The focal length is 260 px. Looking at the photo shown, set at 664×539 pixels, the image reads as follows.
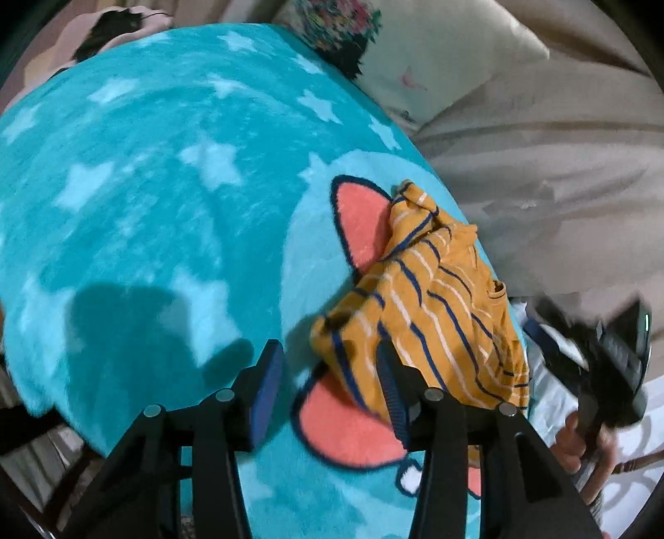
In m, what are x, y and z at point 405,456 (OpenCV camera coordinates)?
(0.071, 0.170, 0.194)

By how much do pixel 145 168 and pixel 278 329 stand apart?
0.15 m

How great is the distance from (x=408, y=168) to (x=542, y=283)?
0.38m

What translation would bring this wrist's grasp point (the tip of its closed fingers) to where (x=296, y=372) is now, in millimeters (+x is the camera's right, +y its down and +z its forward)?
(-23, 28, 34)

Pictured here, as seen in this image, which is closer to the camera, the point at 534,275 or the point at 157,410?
the point at 157,410

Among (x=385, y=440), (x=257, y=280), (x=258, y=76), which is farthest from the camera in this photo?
(x=258, y=76)

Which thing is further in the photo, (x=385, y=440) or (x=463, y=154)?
(x=463, y=154)

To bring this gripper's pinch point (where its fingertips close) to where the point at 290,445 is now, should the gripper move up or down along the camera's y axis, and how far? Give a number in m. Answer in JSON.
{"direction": "down", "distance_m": 0.077}

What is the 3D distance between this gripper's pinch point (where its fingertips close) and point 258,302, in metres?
0.06

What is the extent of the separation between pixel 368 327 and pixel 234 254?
9.8 centimetres

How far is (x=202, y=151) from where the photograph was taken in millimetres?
160

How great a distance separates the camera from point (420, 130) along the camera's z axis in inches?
14.57

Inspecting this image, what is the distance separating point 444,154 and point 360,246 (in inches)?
11.64

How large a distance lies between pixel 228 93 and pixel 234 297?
19.5cm

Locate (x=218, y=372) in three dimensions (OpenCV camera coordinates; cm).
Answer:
(-6.7, 5.6, 13.5)

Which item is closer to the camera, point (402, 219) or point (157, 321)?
point (157, 321)

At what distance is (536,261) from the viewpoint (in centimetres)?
38.4

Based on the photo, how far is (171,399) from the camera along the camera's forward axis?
11.4 cm

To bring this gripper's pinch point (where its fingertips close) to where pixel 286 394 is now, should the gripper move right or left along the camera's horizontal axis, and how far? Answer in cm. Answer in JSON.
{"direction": "left", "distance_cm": 2.9}

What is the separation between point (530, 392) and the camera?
41.7cm

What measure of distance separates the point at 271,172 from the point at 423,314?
0.17 metres

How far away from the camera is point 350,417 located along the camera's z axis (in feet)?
0.57

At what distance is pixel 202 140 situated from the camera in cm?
16.1

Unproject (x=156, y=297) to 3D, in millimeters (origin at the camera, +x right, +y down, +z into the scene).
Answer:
(-103, 11, 125)

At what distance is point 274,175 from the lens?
192mm

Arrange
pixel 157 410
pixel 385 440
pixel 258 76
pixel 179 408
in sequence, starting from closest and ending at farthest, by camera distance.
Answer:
pixel 157 410 → pixel 179 408 → pixel 385 440 → pixel 258 76

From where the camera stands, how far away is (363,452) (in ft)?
0.56
